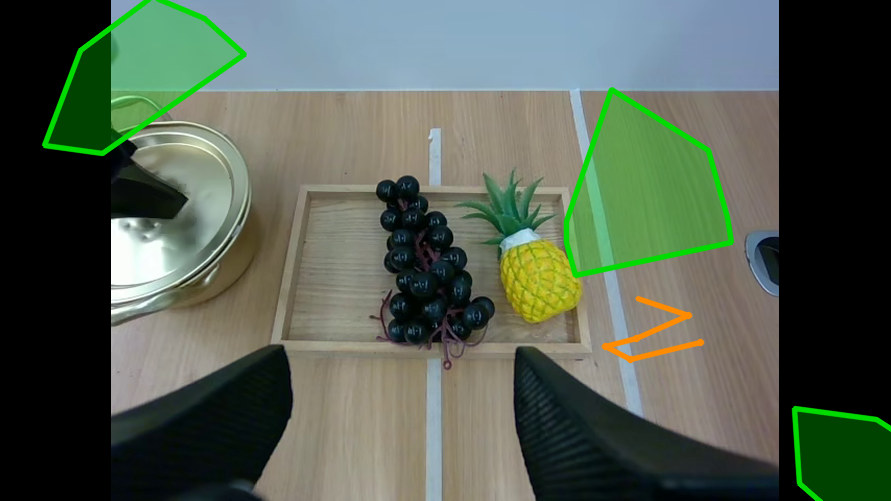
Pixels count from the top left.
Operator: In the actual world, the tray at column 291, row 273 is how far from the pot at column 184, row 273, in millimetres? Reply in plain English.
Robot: I get 81 mm.
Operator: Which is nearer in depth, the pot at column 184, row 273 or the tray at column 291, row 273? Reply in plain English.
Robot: That's the pot.
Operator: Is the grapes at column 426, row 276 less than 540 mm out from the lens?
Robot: Yep
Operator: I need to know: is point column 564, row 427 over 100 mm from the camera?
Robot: Nope
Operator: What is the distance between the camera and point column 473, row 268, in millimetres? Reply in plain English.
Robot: Around 375 mm.
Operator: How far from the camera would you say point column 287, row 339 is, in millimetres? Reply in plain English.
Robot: 344 mm or so.
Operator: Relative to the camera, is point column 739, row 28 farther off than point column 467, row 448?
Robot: Yep
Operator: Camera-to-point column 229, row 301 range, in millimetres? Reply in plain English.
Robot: Around 370 mm.
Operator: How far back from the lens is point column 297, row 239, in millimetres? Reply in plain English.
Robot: Approximately 372 mm.
